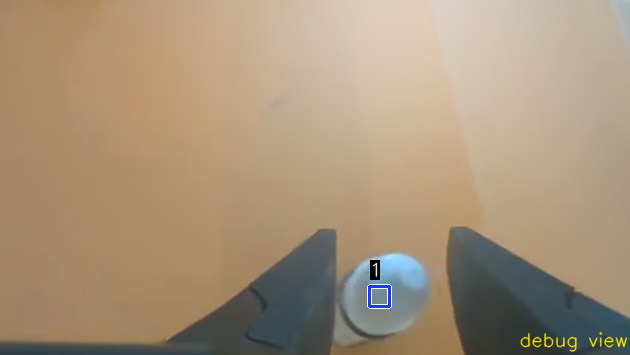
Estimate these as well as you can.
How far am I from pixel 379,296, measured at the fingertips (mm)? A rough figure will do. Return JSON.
{"answer_mm": 11}
